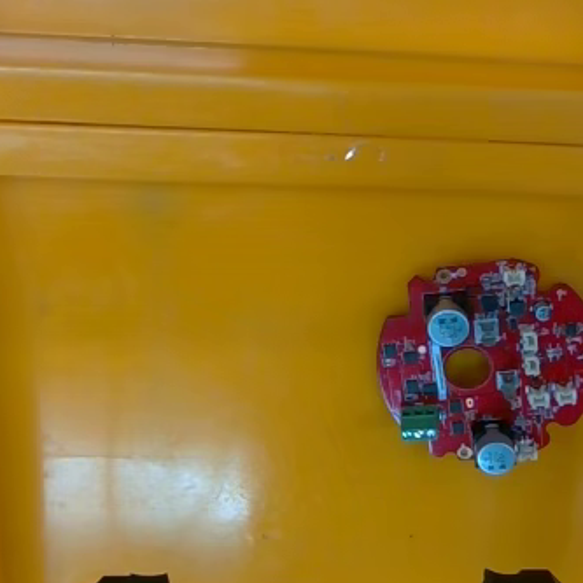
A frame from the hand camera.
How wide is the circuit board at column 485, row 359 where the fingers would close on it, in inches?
3
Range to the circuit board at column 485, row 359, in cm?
29
